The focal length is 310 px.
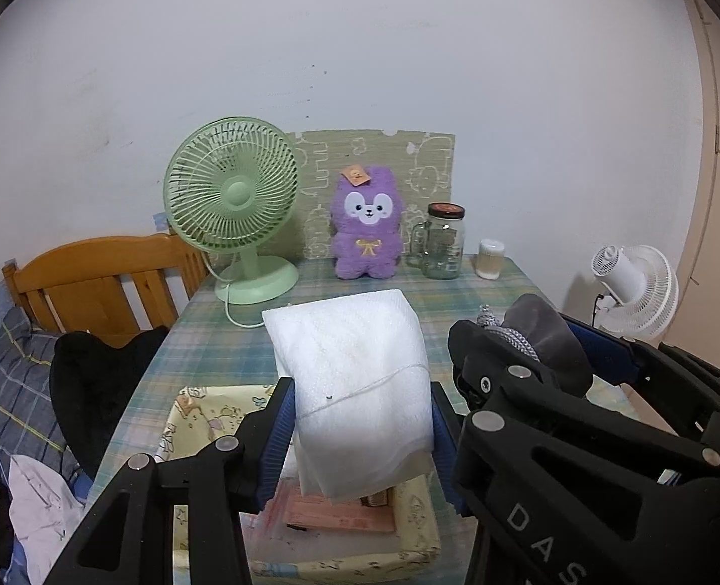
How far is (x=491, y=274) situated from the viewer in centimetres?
60.5

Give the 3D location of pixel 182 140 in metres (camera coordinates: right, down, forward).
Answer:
(-0.378, -0.330, 0.523)

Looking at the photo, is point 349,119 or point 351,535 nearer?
point 351,535

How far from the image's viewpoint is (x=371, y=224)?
565 mm

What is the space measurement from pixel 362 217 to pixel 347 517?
48.5 cm

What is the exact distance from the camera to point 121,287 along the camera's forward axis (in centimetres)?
67.2

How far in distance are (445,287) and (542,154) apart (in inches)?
16.73

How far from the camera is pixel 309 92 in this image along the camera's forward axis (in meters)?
0.513

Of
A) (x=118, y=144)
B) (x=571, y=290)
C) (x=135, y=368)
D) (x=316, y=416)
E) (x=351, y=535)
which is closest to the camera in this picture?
(x=316, y=416)

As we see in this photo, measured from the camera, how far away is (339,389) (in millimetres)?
111

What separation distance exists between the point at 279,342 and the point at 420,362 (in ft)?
0.194

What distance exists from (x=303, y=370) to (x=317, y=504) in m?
0.186

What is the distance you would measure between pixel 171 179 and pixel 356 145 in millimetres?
367

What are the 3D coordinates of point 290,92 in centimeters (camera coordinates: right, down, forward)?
(-13.6, -39.9, 50.8)

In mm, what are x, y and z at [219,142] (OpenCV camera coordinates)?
(-198, -216, 368)

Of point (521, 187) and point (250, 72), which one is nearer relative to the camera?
point (250, 72)

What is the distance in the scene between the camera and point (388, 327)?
0.425ft

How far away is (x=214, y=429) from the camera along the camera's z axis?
0.257 meters

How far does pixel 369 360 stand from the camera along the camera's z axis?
0.390 feet

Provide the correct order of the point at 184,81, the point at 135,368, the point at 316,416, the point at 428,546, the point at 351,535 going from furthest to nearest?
1. the point at 135,368
2. the point at 184,81
3. the point at 351,535
4. the point at 428,546
5. the point at 316,416

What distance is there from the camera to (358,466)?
0.342 feet

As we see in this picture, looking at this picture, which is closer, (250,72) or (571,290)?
(250,72)

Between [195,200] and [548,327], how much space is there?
17.59 inches
